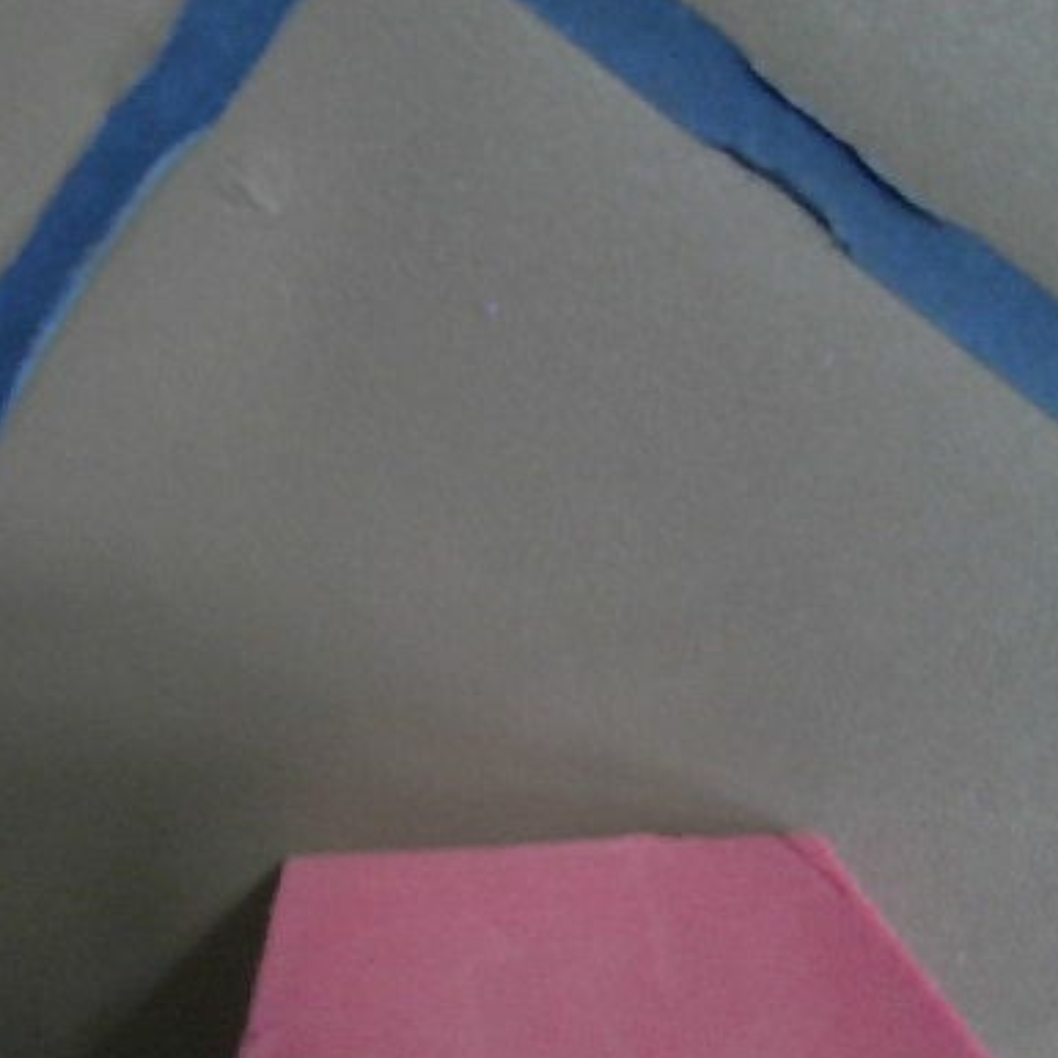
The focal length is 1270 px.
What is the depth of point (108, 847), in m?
0.147
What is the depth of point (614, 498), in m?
0.140
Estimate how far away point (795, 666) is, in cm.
14.4
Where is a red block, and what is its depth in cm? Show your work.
Position in the image: (638, 1034)
Edges: (245, 1029), (968, 1029)
Span in the image = 968 - 245 = 723 px
Real span ≈ 6.2 cm
Depth = focal length * real span / span in the image = 1270 * 6.2 / 723 = 10.9 cm
